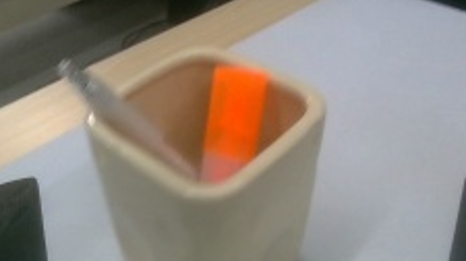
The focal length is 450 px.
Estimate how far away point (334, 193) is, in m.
0.291
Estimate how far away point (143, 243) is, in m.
0.201
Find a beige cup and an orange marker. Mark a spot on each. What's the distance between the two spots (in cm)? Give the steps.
Beige cup: pixel (212, 235), depth: about 16.4 cm
Orange marker: pixel (239, 92), depth: about 19.7 cm
Offset across the image: about 5.9 cm
Depth offset = 19.7 - 16.4 = 3.3 cm
Distance = sqrt(offset across the image^2 + depth offset^2) = sqrt(5.9^2 + 3.3^2) = 6.8 cm
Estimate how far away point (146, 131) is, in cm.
19.0
